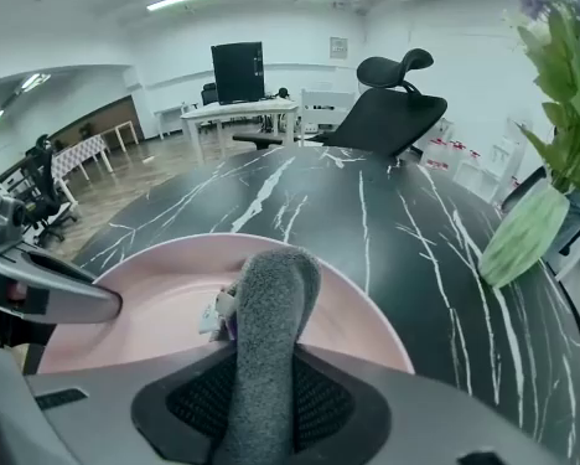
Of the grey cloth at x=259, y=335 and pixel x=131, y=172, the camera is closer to the grey cloth at x=259, y=335.
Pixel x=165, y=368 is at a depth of 51 mm.
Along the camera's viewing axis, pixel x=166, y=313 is 125 mm out.
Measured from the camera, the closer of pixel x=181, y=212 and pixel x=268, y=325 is pixel x=268, y=325.
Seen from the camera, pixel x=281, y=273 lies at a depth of 105 mm.
